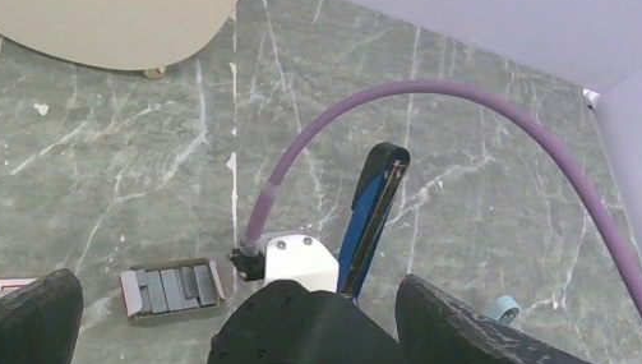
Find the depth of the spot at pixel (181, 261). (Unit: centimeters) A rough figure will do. It's 45 centimeters away.
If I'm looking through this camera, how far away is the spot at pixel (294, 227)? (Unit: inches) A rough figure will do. Looks like 21 inches.
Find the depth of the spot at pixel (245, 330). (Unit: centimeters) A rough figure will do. About 24 centimeters from the camera.
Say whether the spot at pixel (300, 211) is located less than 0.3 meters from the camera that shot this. no
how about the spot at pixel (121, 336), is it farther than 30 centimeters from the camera yes
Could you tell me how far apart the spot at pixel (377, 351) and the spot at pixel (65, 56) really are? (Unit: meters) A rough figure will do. The distance is about 0.40 meters.
